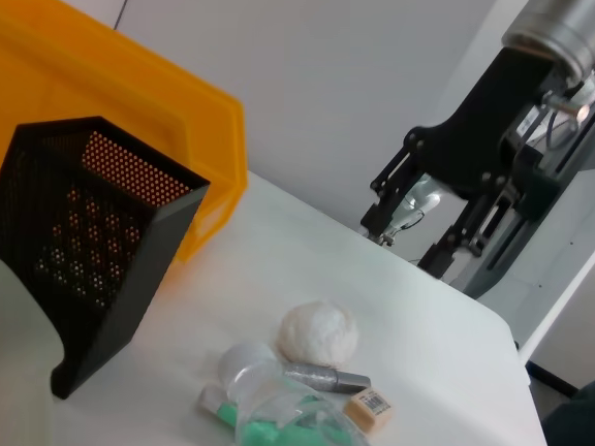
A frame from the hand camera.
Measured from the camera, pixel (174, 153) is 38 cm away.
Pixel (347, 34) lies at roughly 79 cm from the camera.
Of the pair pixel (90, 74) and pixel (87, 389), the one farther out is pixel (90, 74).
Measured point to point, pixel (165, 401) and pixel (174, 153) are 15 cm apart.
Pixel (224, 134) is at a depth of 51 cm.
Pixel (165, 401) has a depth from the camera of 33 cm.
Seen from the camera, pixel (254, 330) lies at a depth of 44 cm.
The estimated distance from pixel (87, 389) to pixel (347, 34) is 59 cm.
